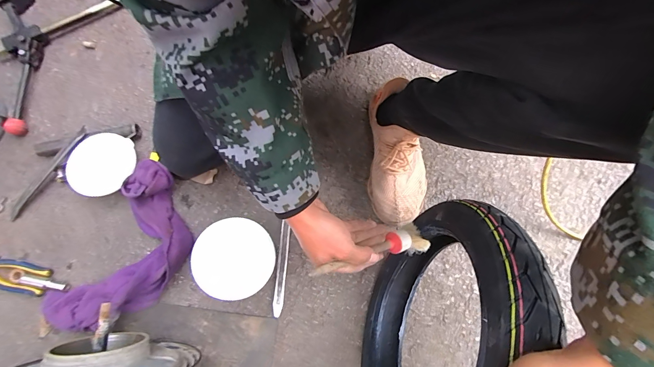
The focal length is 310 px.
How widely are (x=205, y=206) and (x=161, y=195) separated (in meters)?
0.084

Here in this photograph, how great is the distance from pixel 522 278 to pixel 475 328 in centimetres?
37.5

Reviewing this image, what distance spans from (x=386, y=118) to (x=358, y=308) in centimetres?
36.4

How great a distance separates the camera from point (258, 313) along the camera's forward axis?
57.6cm

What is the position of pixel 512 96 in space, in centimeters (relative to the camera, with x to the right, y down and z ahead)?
(17.5, -8.1, 28.7)

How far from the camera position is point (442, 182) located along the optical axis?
649mm

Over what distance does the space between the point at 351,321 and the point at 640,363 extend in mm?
460

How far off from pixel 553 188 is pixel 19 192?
1085 mm

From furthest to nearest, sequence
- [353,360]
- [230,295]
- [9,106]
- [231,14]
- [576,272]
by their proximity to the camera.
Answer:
[9,106], [353,360], [230,295], [231,14], [576,272]

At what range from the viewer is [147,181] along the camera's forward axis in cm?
57.2

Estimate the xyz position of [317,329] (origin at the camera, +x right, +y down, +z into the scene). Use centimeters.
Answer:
(-1.8, 27.4, 57.0)

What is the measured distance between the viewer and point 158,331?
0.557 meters

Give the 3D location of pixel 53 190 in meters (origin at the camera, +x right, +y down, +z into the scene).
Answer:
(-0.546, 0.015, 0.609)

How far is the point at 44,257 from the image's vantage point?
1.891ft

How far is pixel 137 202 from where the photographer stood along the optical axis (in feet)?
1.866

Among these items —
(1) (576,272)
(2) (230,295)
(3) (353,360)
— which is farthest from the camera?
(3) (353,360)

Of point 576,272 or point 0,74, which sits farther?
point 0,74

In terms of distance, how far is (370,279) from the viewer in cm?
59.7

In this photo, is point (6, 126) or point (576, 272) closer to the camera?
point (576, 272)

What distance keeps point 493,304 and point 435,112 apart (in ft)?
0.826

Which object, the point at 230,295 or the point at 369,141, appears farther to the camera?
the point at 369,141

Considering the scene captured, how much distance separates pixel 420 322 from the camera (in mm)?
581

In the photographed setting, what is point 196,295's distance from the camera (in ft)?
1.902
